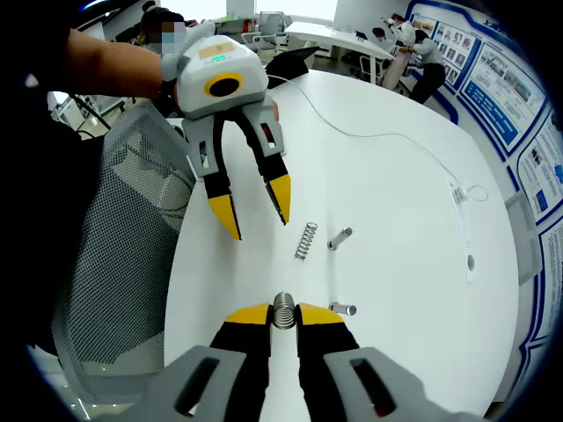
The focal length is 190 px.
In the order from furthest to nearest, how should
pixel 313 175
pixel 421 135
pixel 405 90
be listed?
pixel 405 90 > pixel 421 135 > pixel 313 175

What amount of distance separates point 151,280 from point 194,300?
106 millimetres

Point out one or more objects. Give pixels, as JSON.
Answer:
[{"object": "grey mesh office chair", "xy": [123, 229]}]

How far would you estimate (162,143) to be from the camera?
0.232m

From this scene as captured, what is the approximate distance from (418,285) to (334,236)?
0.570 ft

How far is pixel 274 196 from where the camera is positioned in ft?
0.564

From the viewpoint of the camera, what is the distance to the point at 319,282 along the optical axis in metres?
0.234

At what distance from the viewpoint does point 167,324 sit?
191 mm

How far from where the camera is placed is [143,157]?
21.6 centimetres

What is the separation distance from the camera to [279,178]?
0.170 m

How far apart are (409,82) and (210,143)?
12.266 feet

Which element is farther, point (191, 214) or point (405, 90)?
point (405, 90)

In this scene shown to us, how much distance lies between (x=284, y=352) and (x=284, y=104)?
49.8cm

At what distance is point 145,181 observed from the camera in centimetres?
23.0

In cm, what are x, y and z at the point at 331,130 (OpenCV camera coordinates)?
(10.1, -19.0, 36.3)

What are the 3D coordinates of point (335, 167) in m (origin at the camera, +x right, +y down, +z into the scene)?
(0.092, -0.091, 0.318)

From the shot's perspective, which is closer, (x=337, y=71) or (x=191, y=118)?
(x=191, y=118)

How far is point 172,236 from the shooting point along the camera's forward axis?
297mm
